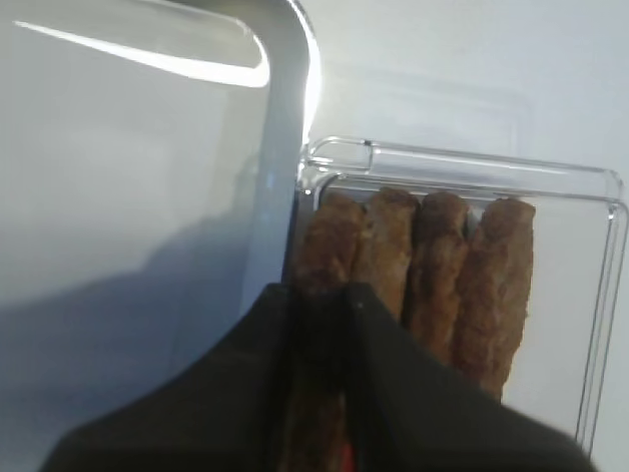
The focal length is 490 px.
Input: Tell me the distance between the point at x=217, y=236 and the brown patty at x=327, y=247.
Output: Estimated: 7.8 centimeters.
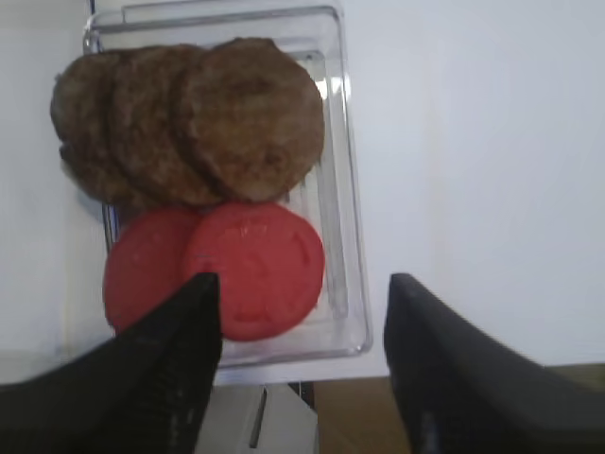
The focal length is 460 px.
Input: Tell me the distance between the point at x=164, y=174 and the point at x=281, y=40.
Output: Estimated: 11.9 centimeters.
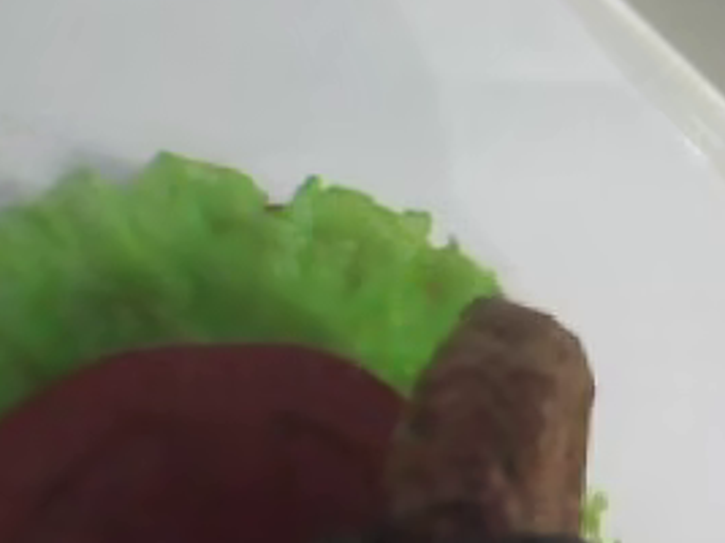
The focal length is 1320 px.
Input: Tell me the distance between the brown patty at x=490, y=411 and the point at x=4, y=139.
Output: Estimated: 11.2 centimeters.
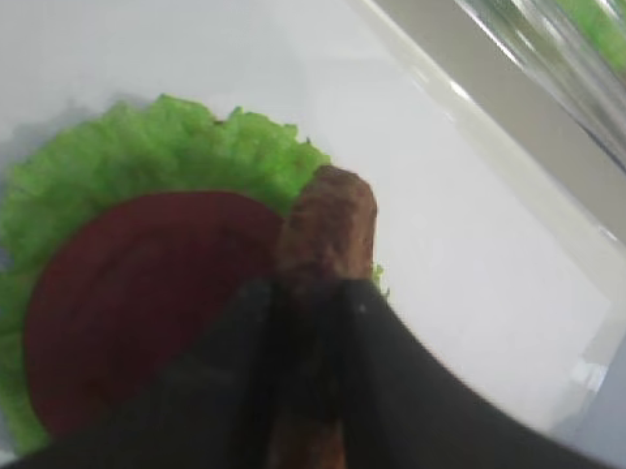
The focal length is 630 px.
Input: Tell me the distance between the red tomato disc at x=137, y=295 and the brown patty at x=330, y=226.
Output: Estimated: 7.2 centimeters.
